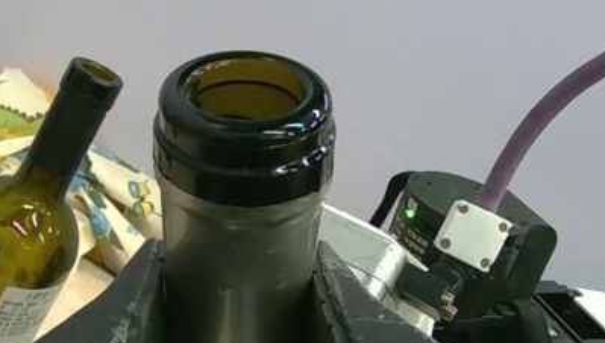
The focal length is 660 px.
| the wine bottle at [244, 131] z distance from camera | 9.1 cm |
| the surface at [163, 304] z distance from camera | 11.6 cm |
| the surface at [102, 114] z distance from camera | 32.9 cm |
| the surface at [261, 64] z distance from camera | 10.4 cm |
| the surface at [138, 324] z distance from camera | 9.6 cm |
| the surface at [257, 35] z distance from camera | 71.3 cm |
| true distance the surface at [163, 304] to the surface at [285, 286] | 2.3 cm |
